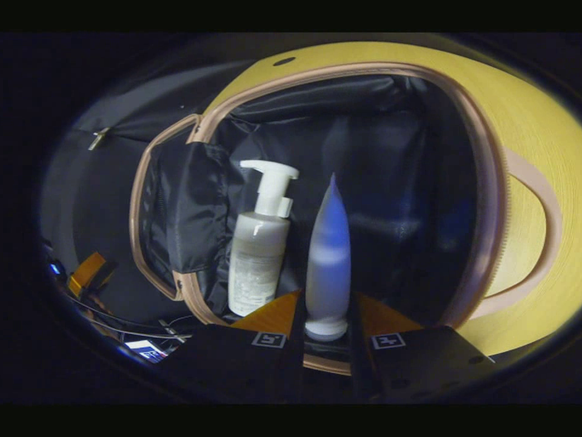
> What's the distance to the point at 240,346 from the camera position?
6.0 cm
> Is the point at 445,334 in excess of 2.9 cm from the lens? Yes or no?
yes
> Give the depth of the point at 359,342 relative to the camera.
6.6 cm
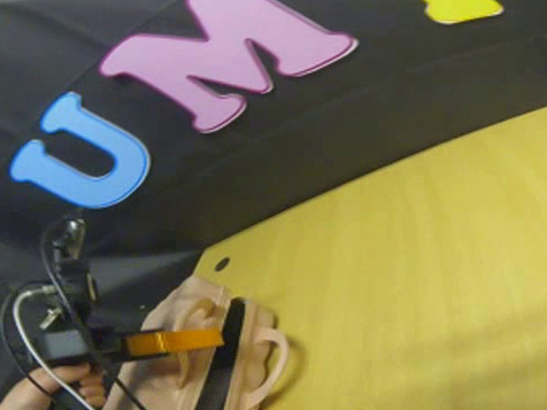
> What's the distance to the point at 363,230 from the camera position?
60.8 cm
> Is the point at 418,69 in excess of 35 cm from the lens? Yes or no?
yes
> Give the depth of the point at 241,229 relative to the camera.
87.8 cm
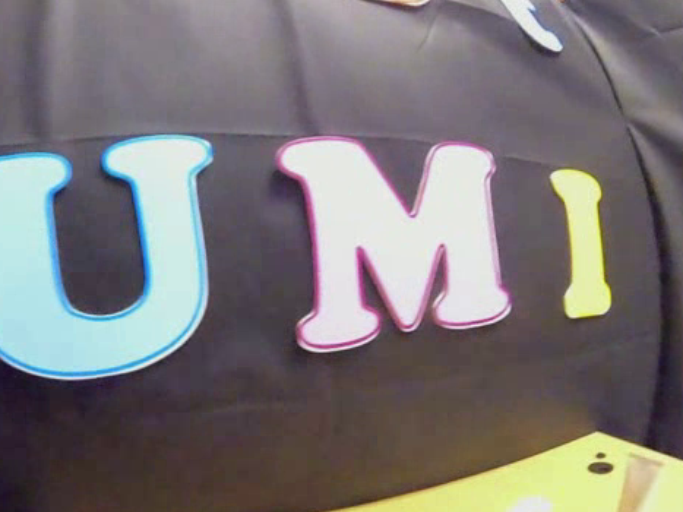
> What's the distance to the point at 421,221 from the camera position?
65.3 cm
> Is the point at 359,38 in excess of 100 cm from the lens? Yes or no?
no
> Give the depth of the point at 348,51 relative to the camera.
66.4 cm
